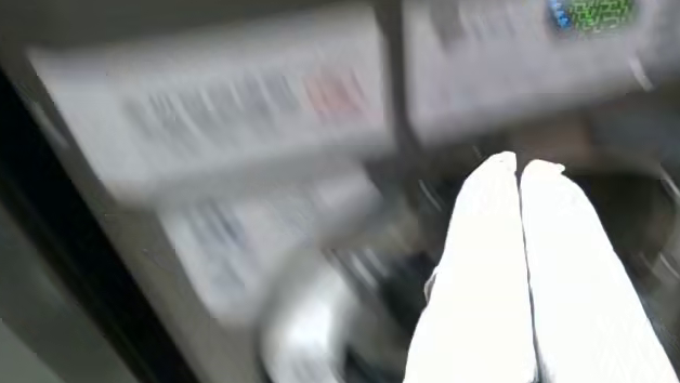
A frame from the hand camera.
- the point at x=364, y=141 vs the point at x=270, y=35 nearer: The point at x=270, y=35.
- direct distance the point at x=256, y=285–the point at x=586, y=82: 31.0 centimetres.
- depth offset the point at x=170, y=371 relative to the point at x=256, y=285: 19.3 centimetres.
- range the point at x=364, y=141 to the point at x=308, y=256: 13.0 centimetres.
